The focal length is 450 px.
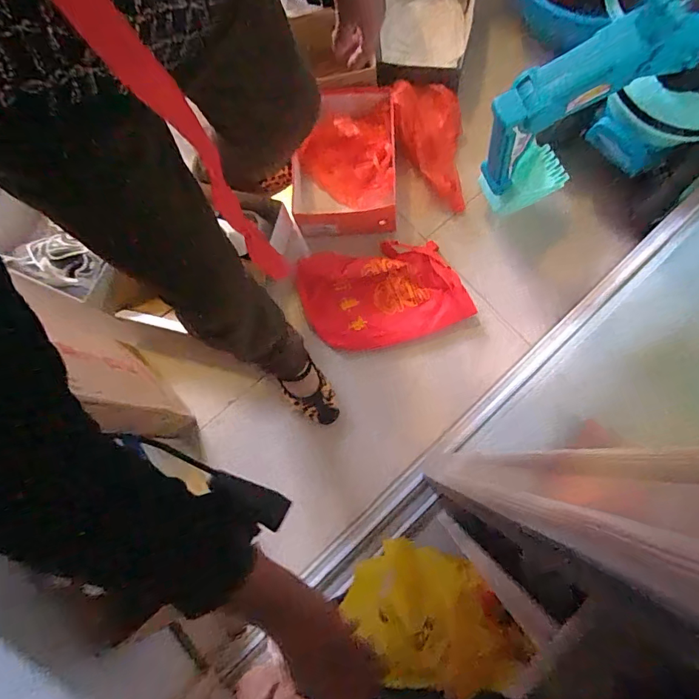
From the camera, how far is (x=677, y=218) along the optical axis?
2.669 feet

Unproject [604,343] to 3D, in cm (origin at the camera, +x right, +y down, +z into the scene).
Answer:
(67.2, -1.6, 113.5)

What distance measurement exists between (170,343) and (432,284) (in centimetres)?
58.8

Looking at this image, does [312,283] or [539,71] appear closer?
[539,71]

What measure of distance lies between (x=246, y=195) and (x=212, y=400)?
449 mm

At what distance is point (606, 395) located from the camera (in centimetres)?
105.8

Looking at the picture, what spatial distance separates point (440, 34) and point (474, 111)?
19.5 cm

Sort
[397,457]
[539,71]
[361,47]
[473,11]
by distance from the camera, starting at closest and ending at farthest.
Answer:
[361,47], [539,71], [397,457], [473,11]

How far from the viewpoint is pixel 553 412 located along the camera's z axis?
0.986 meters

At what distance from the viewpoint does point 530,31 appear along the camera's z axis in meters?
1.069

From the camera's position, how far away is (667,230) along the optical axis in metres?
0.818

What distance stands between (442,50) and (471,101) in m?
0.150

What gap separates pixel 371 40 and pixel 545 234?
24.40 inches

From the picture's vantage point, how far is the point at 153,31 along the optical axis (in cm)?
49.4

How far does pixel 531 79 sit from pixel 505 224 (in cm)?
38.2

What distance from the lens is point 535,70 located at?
0.680 metres

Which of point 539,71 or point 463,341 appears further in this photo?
point 463,341

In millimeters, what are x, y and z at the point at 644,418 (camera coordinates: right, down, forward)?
(671, 156, 968)

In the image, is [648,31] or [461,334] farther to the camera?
[461,334]

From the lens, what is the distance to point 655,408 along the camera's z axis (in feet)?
3.209

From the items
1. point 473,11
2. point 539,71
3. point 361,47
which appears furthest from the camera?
point 473,11

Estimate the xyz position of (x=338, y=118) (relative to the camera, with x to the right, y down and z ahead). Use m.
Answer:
(-0.020, -0.504, 0.997)

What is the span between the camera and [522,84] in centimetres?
68.9
